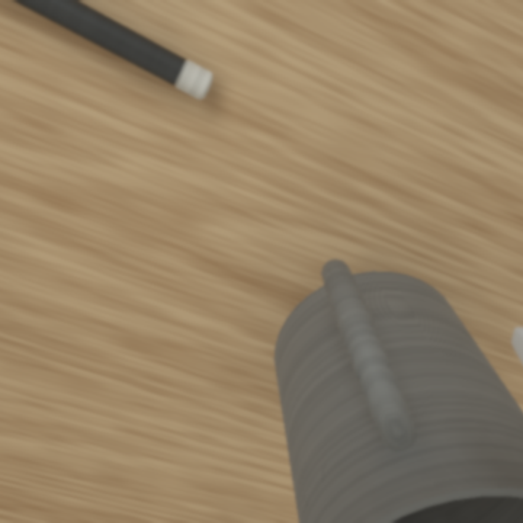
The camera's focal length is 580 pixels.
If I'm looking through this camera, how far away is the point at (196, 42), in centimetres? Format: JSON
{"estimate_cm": 20.1}
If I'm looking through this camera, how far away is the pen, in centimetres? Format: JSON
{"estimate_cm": 19.0}
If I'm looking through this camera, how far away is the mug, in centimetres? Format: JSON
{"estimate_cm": 17.6}
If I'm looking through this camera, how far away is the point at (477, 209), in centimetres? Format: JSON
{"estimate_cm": 23.7}
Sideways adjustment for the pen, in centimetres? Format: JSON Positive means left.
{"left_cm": 4.1}
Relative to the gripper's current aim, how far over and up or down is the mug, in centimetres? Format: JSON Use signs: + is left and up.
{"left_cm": -5.9, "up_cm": -6.0}
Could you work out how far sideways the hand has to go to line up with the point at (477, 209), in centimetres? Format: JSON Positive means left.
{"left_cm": -9.3}
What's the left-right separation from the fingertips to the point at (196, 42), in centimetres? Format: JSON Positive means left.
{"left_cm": 1.8}
